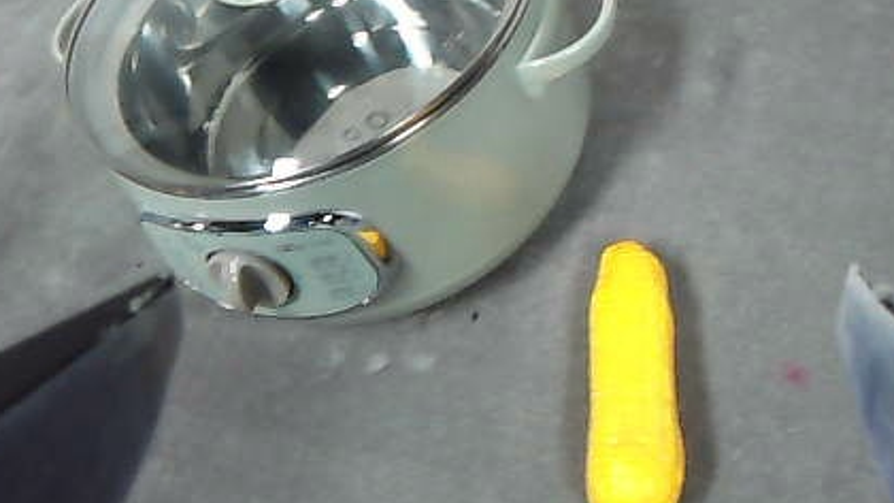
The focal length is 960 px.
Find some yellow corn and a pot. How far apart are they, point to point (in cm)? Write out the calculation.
Yellow corn: at (635, 450), depth ≈ 39.0 cm
Pot: at (328, 86), depth ≈ 57.2 cm
Gap in the image plane ≈ 22.4 cm
Depth gap = 57.2 − 39.0 = 18.2 cm
Straight-line distance = √(gap in the image plane² + depth gap²) = √(22.4² + 18.2²) = 28.9 cm
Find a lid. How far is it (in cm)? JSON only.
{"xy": [213, 71], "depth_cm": 52.8}
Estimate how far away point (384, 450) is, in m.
0.46
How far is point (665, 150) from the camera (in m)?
0.53
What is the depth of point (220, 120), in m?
0.52
